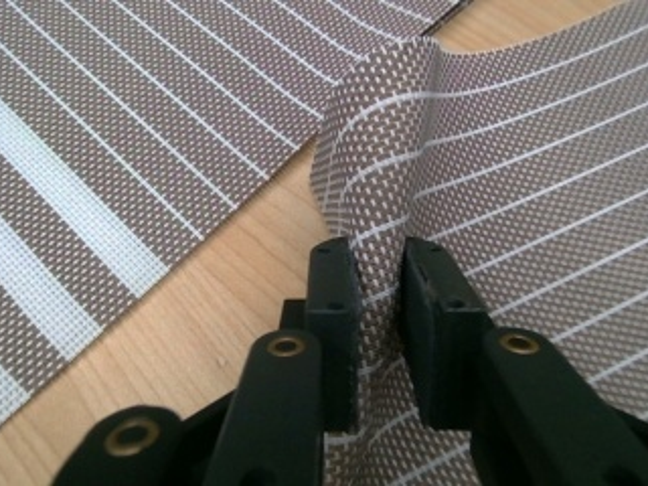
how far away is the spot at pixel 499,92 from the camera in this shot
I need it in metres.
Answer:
0.14 m.
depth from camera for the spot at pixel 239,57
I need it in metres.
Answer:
That's 0.15 m.
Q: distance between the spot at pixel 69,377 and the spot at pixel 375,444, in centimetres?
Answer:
Just about 8 cm.
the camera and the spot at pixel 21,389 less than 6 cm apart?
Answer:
No
